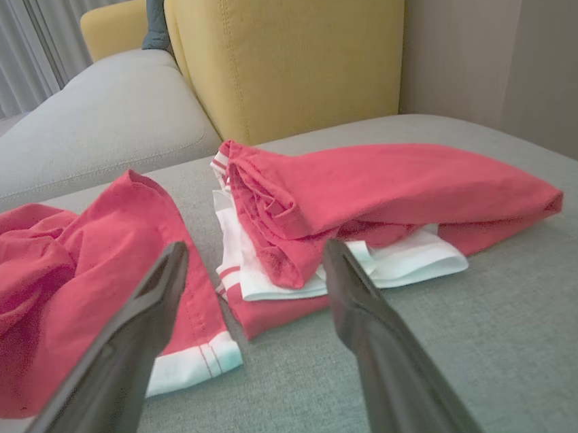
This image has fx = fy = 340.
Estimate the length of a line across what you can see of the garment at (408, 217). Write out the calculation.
True size ≈ 20.0 cm
Opposite edges: (237, 214), (541, 220)
Apparent size = √((541 − 237)² + (220 − 214)²) = 304 px
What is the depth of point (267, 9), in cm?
46.4
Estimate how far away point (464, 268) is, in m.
0.19
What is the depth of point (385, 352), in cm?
7.0
